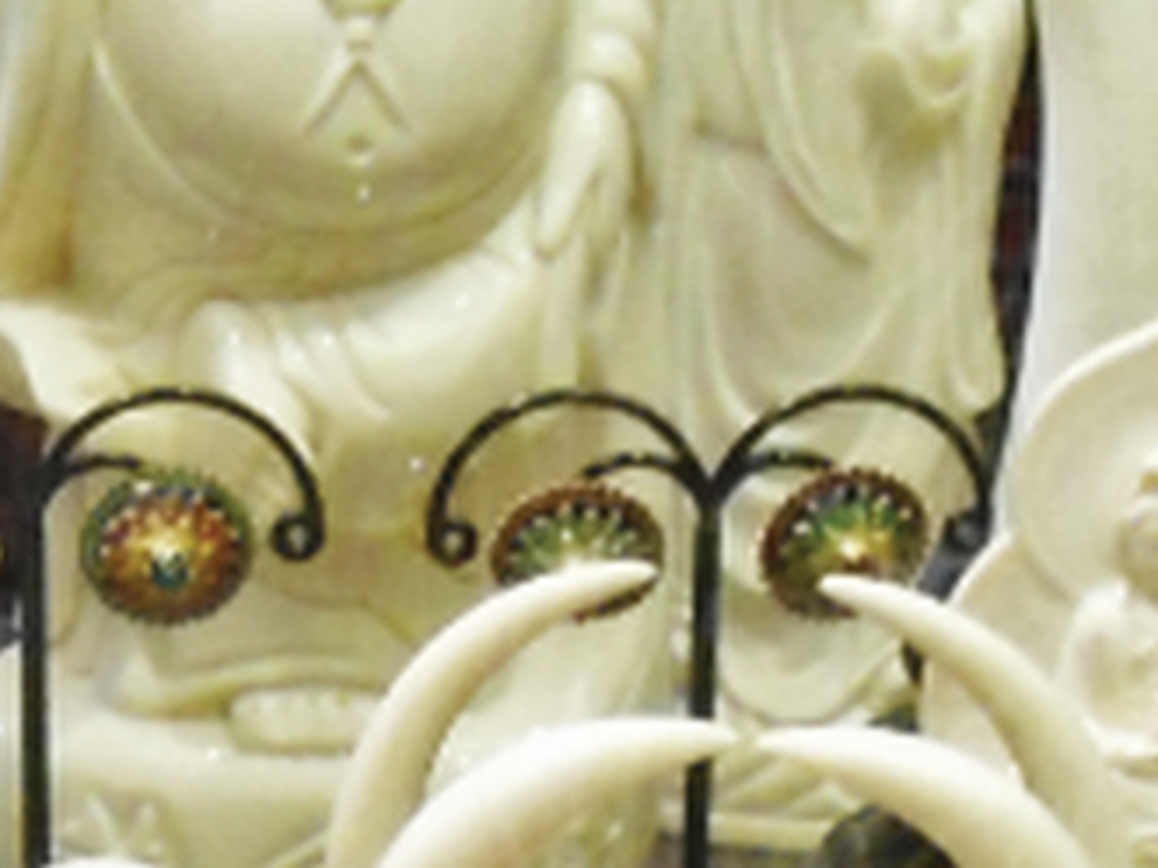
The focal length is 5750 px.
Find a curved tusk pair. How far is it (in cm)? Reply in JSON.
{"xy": [585, 768], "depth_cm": 55.3}
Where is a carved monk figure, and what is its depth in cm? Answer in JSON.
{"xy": [823, 68], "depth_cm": 78.0}
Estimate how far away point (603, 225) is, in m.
0.697
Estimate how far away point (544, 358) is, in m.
0.693
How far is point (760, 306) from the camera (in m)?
0.791
